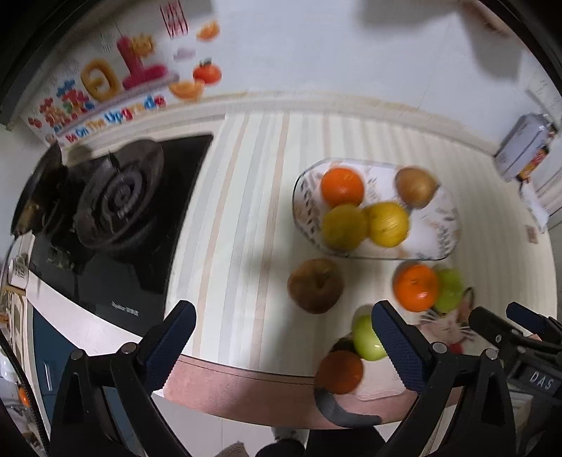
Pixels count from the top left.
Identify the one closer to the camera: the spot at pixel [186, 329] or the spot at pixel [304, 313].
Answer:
the spot at pixel [186, 329]
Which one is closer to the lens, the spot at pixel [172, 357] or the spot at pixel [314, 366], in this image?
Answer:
the spot at pixel [172, 357]
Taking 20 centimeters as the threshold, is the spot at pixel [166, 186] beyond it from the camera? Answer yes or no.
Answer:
yes
